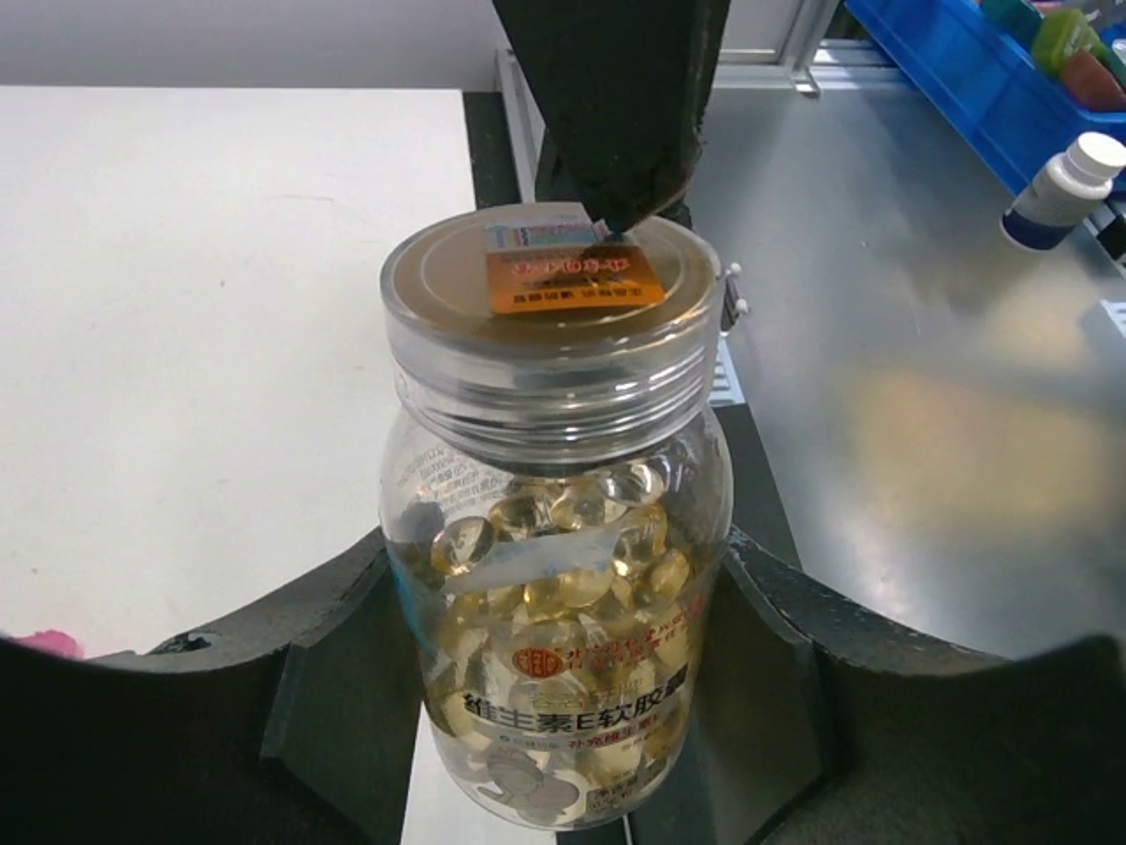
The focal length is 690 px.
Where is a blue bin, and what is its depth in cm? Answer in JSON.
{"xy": [986, 69], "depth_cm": 61.6}
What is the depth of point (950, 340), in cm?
52.4
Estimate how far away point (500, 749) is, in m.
0.11
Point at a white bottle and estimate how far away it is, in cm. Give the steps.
Location: (1061, 182)
Endpoints: (1043, 168), (1090, 215)
Size in the image = √((1090 - 1043)² + (215 - 168)²) = 66 px
True size ≈ 5.4 cm
Depth = focal length × true size / size in the image = 690 × 5.4 / 66 = 56.5 cm
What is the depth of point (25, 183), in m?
0.49
